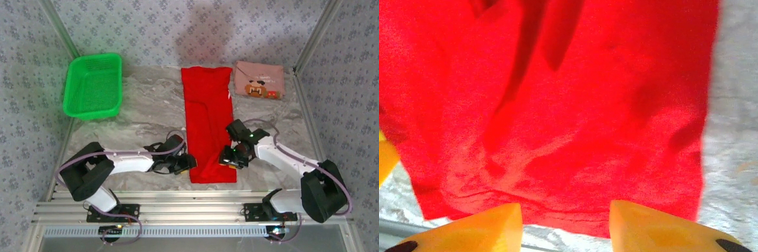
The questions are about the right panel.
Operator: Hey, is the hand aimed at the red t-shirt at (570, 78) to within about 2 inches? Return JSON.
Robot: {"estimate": true}
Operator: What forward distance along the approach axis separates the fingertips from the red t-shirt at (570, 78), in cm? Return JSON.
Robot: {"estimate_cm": 4.2}
